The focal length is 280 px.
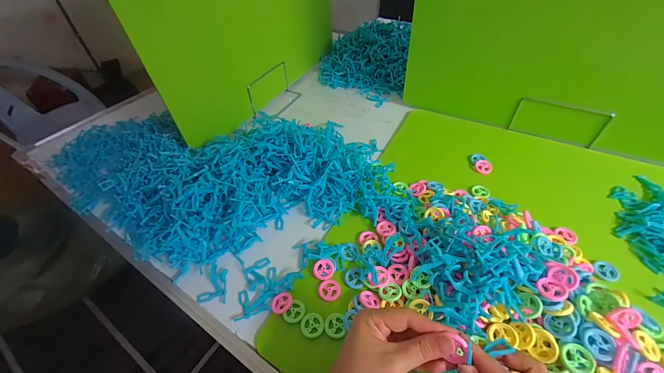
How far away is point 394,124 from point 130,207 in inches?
20.62

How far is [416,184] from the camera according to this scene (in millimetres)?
502

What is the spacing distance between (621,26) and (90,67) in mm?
1948

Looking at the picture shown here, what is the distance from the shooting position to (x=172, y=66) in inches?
19.97

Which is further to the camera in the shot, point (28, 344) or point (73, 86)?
point (73, 86)

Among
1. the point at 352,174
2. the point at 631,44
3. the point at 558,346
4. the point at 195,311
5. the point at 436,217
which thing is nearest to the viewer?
the point at 558,346

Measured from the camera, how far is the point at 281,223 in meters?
0.474

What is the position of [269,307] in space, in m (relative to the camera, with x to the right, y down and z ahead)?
(-0.084, 0.161, 0.378)

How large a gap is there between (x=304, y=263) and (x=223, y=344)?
14.3 cm

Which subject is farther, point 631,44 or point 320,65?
point 320,65

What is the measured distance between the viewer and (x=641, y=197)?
18.10 inches

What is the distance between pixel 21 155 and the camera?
54.0cm

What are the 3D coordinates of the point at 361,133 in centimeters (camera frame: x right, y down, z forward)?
(6.4, -11.5, 62.0)

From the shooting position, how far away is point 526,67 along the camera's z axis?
670mm

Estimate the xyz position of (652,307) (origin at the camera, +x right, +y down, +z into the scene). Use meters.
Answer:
(0.401, 0.152, 0.356)

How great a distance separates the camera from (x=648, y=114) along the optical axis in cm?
54.4

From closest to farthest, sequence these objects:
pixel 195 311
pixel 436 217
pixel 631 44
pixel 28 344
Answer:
pixel 195 311 < pixel 436 217 < pixel 631 44 < pixel 28 344

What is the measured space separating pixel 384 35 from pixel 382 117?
237mm

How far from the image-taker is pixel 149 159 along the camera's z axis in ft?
1.634

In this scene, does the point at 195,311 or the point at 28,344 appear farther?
the point at 28,344

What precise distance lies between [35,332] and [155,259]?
0.676m

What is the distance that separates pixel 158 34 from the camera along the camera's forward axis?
0.472 m

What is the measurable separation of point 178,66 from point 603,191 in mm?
775
